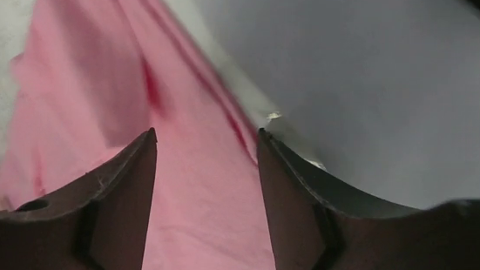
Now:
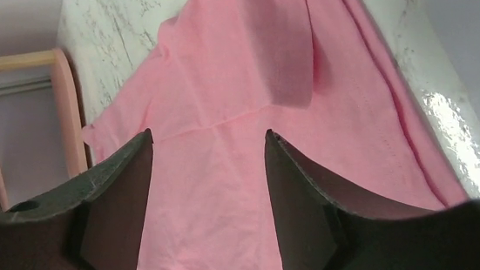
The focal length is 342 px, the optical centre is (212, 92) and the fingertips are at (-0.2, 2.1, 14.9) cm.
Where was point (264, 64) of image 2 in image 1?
[92, 102]
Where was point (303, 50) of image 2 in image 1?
[132, 77]
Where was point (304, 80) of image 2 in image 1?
[138, 111]
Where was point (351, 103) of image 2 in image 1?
[196, 125]
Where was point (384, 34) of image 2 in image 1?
[201, 47]
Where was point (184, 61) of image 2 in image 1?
[47, 99]
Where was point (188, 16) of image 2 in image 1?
[33, 50]
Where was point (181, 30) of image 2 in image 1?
[33, 66]
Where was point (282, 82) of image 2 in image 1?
[114, 120]
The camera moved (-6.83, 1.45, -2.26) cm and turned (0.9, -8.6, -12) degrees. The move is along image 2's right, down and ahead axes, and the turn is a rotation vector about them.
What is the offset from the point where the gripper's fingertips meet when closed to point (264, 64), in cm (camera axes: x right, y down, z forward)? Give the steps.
Match in image 1: (92, 102)
Lens distortion: small
With the camera's turn undone = (92, 102) rotated by (-0.9, 8.6, 12) degrees = (147, 88)
Parallax in x = 147 - 264 = -117 px
Pixels from centre = 147 - 212 = -65 px
Depth = (focal length * move right - pixels from centre * move ahead) / parallax = (342 * (-6.83) - (-65) * (-2.26)) / (-117) = (-2335.86 - 146.9) / (-117) = -2482.76 / (-117) = 21.2 cm
Right of the camera = (x - centre x) * depth / focal length = (264 - 212) * 21.2 / 342 = 3.2 cm
Down from the camera = (y - centre y) * depth / focal length = (64 - 92) * 21.2 / 342 = -1.7 cm
Offset = (right, down, depth) - fingertips = (3.2, -1.7, 21.2) - (-0.2, 2.1, 14.9) = (3.4, -3.8, 6.3) cm
Would the fingertips close on that exact spot? no
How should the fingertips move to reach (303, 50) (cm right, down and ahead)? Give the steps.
Match in image 1: (132, 77)
Lens distortion: small
With the camera's turn undone = (132, 77) rotated by (-0.9, 8.6, 12) degrees = (189, 72)
Parallax in x = 189 - 303 = -114 px
Pixels from centre = 189 - 212 = -23 px
Depth = (focal length * move right - pixels from centre * move ahead) / parallax = (342 * (-6.83) - (-23) * (-2.26)) / (-114) = (-2335.86 - 51.98) / (-114) = -2387.84 / (-114) = 20.9 cm
Right of the camera = (x - centre x) * depth / focal length = (303 - 212) * 20.9 / 342 = 5.6 cm
Down from the camera = (y - centre y) * depth / focal length = (50 - 92) * 20.9 / 342 = -2.6 cm
Offset = (right, down, depth) - fingertips = (5.6, -2.6, 20.9) - (-0.2, 2.1, 14.9) = (5.8, -4.7, 6.0) cm
Would the fingertips close on that exact spot? no
